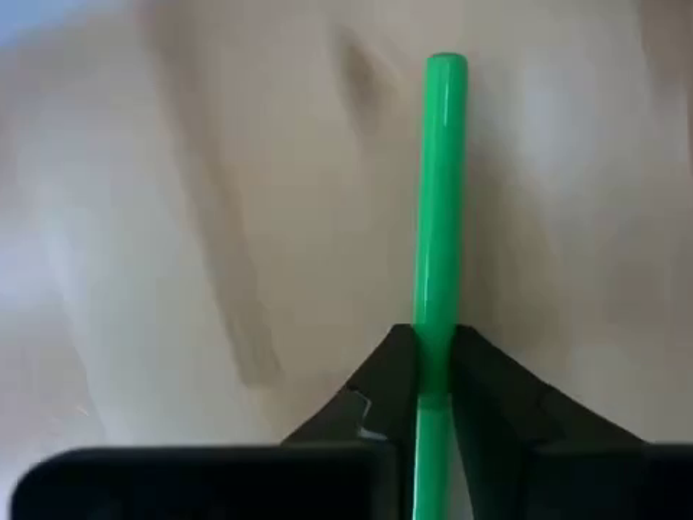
[request] What's the z-distance of point (484,321) from the camera?
[reply] 11.7 cm
[request] What's the z-distance of point (628,347) from the camera?
[reply] 11.0 cm
[request] What's the z-distance of point (70,363) from the camera?
[reply] 14.4 cm
[request] What's the z-distance of point (107,496) from the camera?
[reply] 3.8 cm
[request] What's the z-distance of point (289,178) from the camera?
[reply] 12.6 cm
[request] What's the z-distance of point (275,49) from the camera?
[reply] 12.4 cm
